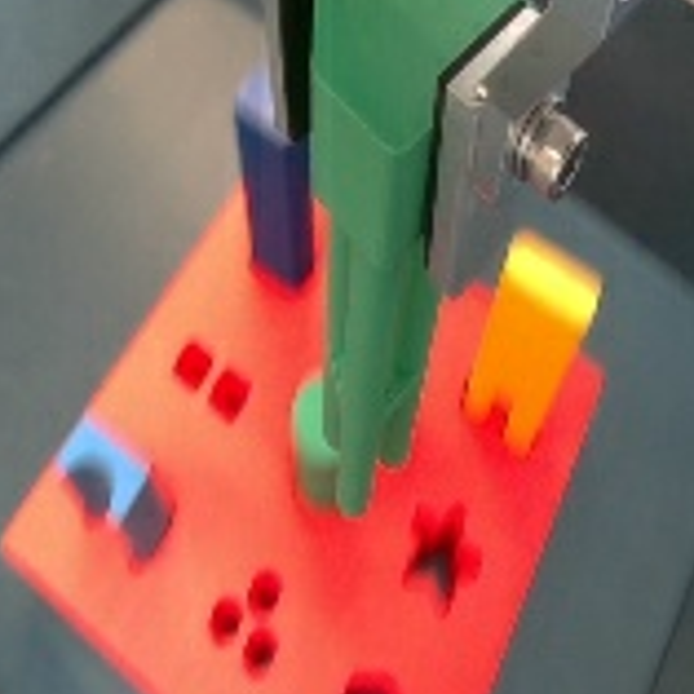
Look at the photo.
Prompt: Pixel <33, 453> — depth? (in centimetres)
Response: ~41.5cm

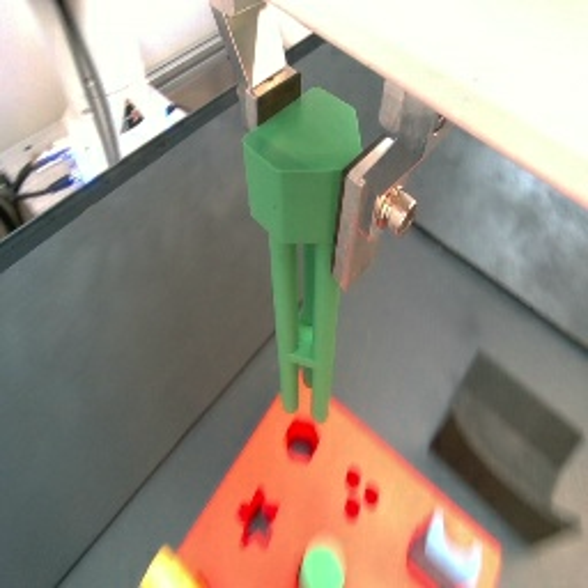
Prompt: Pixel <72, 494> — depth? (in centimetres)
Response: ~34.6cm

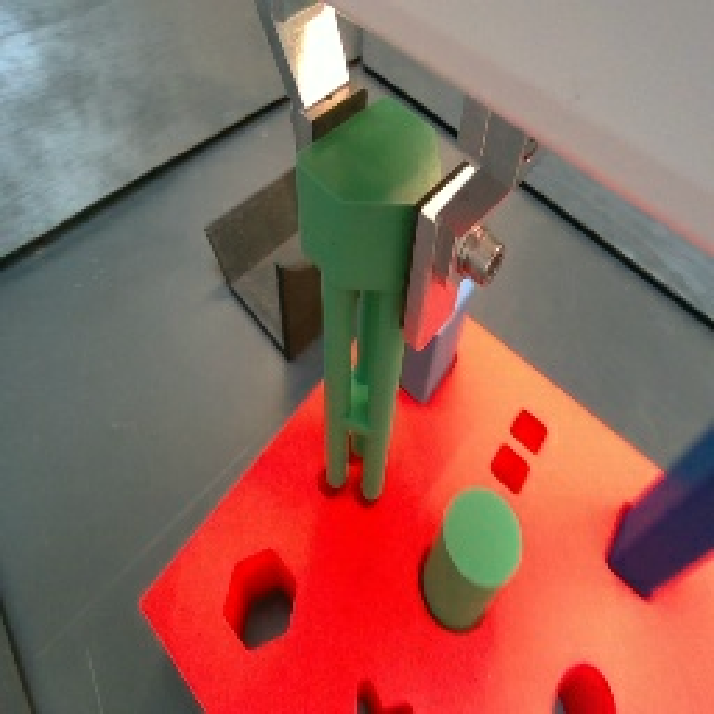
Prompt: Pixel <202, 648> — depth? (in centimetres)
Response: ~20.1cm

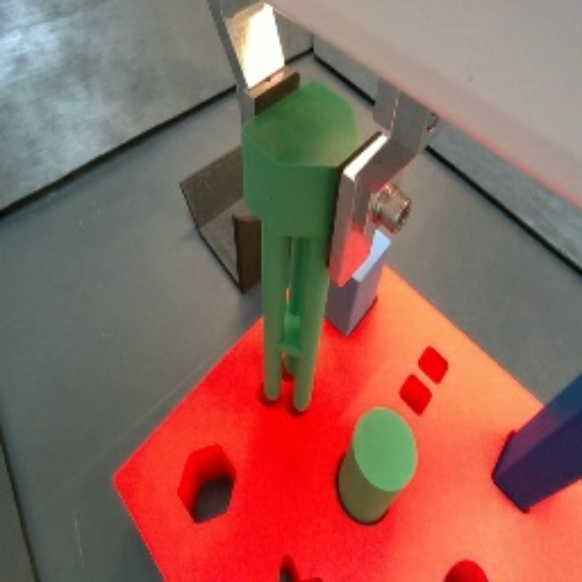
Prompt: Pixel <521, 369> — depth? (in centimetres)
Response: ~31.6cm

